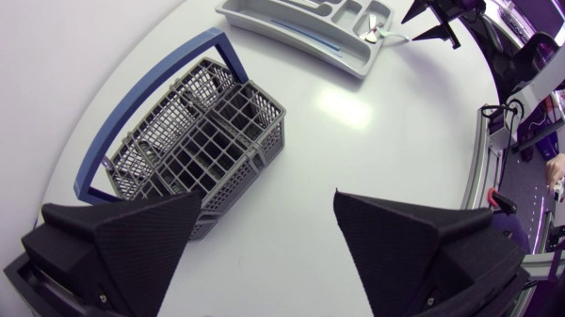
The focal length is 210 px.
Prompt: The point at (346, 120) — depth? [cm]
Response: 35.5

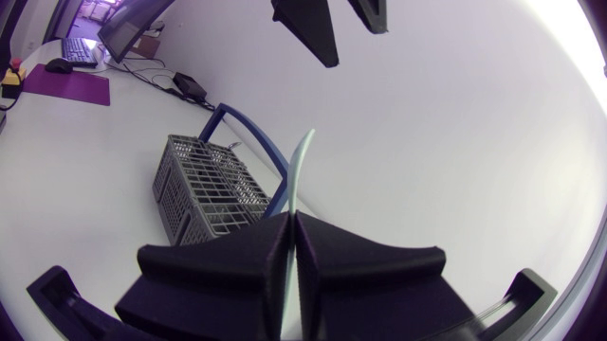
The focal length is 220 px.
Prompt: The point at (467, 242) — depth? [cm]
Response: 46.7

